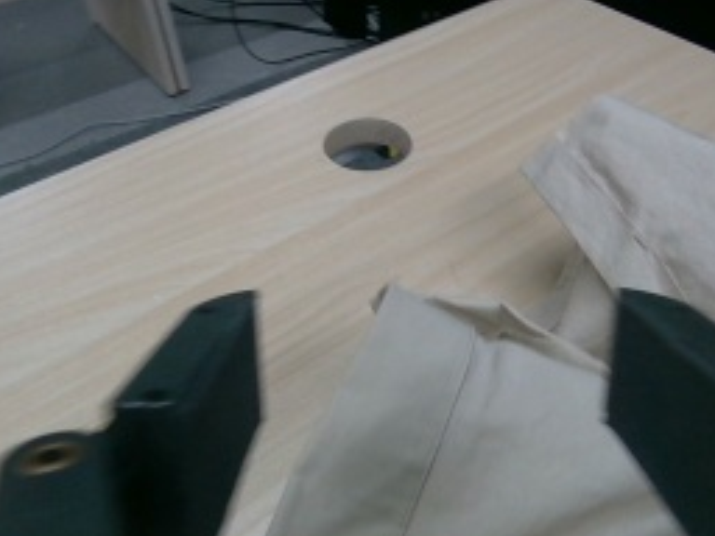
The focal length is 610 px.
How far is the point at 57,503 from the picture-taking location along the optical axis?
2.23 inches

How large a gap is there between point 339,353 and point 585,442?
0.10m

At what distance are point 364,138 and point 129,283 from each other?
0.528 feet

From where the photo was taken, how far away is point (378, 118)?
1.190 feet

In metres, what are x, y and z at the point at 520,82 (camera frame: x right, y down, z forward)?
(0.105, -0.119, 0.387)

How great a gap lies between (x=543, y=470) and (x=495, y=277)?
96 millimetres

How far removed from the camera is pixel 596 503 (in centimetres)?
19.7

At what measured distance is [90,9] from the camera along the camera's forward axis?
1.91 m

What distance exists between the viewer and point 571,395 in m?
0.22

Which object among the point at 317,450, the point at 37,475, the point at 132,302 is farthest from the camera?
the point at 132,302

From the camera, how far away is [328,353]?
9.79 inches

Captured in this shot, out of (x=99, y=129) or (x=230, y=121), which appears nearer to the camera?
(x=230, y=121)

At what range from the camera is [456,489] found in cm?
20.3

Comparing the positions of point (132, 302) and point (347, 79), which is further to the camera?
point (347, 79)

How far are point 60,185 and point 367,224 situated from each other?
0.17 meters

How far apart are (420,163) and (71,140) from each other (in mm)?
1418

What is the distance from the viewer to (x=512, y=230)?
29.5 centimetres

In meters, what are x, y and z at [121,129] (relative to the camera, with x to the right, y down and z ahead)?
(-0.588, -0.344, 1.553)

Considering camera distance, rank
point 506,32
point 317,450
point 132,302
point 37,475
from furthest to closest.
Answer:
point 506,32 > point 132,302 > point 317,450 > point 37,475

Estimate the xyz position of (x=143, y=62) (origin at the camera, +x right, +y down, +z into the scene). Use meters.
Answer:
(-0.587, -0.565, 1.716)

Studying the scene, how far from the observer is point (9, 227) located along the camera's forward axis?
0.31 metres

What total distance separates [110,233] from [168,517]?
257 millimetres

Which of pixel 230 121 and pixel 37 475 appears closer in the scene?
pixel 37 475
